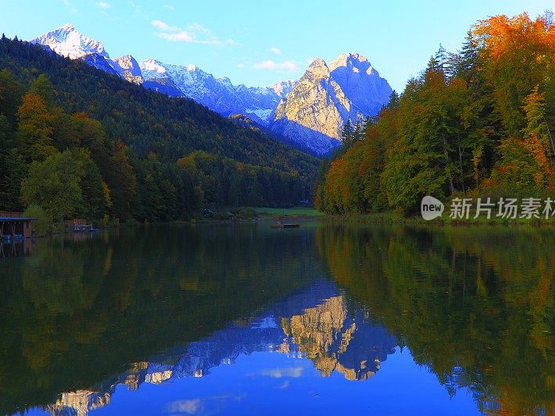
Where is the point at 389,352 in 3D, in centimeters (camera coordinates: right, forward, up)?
(222, 1026, -287)

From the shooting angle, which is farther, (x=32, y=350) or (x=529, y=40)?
(x=529, y=40)

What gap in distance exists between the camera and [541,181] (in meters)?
57.2

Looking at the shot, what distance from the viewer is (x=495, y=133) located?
2584 inches

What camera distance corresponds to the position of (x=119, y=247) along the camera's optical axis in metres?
39.9

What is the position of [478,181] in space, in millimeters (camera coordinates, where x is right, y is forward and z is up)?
(26119, 67221, 3451)

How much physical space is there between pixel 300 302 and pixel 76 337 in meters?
6.55

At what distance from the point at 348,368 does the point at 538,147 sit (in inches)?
2256

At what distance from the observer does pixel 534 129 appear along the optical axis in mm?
58414

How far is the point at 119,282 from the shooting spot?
65.7ft

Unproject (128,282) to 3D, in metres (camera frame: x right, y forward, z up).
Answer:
(-5.80, 20.22, -2.89)

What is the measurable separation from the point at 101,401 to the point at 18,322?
6546 millimetres

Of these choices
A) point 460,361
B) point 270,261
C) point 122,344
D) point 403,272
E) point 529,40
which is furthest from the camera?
point 529,40

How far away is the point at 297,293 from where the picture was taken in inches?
680

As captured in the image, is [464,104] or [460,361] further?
[464,104]

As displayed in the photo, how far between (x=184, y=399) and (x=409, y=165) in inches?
2544

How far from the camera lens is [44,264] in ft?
90.2

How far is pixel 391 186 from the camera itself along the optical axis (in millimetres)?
73679

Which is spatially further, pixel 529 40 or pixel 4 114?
pixel 4 114

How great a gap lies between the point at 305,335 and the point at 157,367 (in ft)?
11.9

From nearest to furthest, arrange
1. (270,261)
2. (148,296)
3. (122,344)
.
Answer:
(122,344) → (148,296) → (270,261)

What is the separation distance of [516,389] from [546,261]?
58.2ft

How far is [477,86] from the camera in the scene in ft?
239
